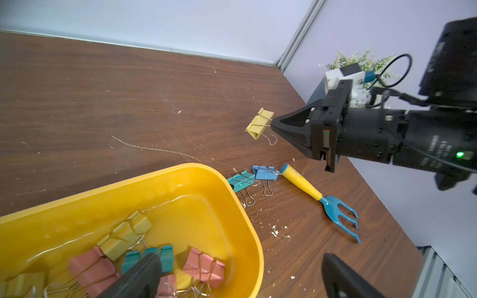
If this photo were turned upside down, which would then appear higher in it: the teal binder clip located at (241, 180) or the yellow clip located at (259, 123)? Answer: the teal binder clip
If the gripper ignored the item closer to the image's bottom edge, which of the teal binder clip located at (241, 180) or the yellow clip located at (259, 123) would it pick? Answer: the yellow clip
